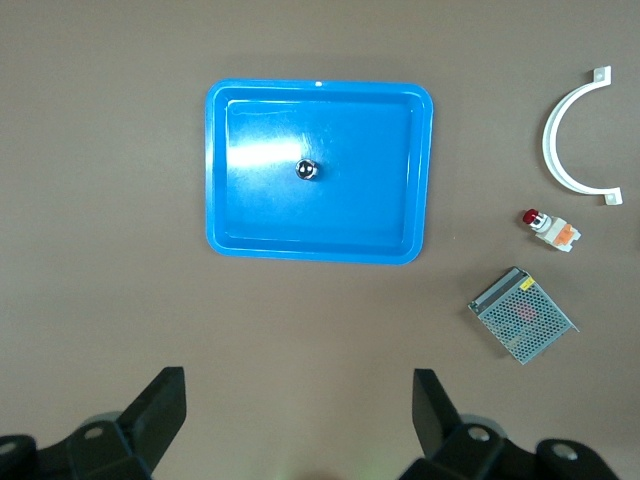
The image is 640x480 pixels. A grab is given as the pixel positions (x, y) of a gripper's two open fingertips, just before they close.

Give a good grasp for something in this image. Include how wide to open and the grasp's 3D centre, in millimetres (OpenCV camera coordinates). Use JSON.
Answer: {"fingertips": [[535, 245], [558, 212]], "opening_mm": 59, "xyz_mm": [345, -24, 595]}

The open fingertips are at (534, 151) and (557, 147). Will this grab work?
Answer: Yes

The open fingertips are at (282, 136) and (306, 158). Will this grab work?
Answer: No

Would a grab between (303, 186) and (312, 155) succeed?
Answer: Yes

